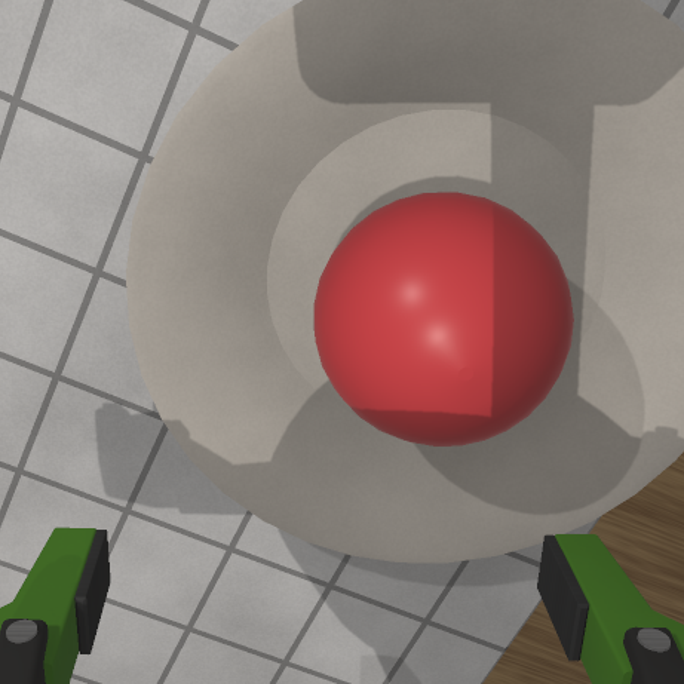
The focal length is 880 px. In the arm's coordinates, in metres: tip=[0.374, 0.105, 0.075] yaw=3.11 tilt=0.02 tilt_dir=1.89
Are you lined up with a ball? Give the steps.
Ball: at (442, 319)
Where the gripper would land: (307, 375)
Offset right in the picture ≈ 0.023 m
Offset up in the picture ≈ 0.039 m
Picture right, in the arm's axes = (cos(yaw), sin(yaw)) = (cos(3.11), sin(3.11)) = (-1.000, 0.032)
Picture up, in the arm's axes = (-sin(yaw), cos(yaw)) = (-0.032, -1.000)
Move = offset right · picture right + offset up · picture up = 0.023 · (-1.000, 0.032) + 0.039 · (-0.032, -1.000) = (-0.024, -0.038) m
Target = tip + move = (0.374, 0.105) + (-0.024, -0.038) = (0.350, 0.067) m
Distance to move = √((-0.024)² + (-0.038)²) = 0.045 m
Lined up (within 0.02 m)? 0.045 ≥ 0.02, so no
